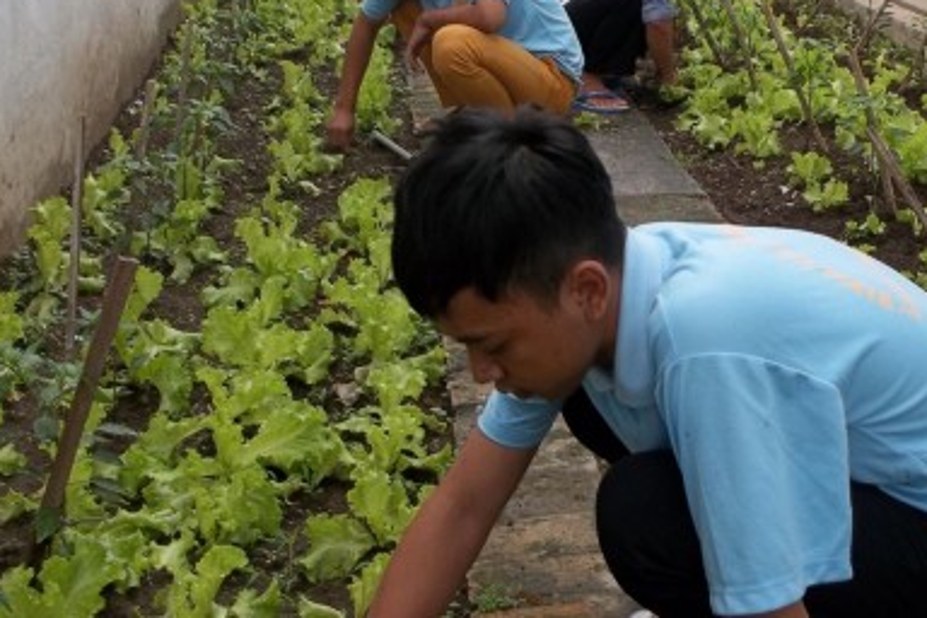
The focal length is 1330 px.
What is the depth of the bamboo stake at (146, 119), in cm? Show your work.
Endpoints: (153, 78), (138, 160)
Physical size ≈ 23.7 cm
Size in the image = sqrt((153 - 138)^2 + (160 - 78)^2) = 83 px
Depth = focal length * physical size / size in the image = 1330 * 23.7 / 83 = 379.8 cm
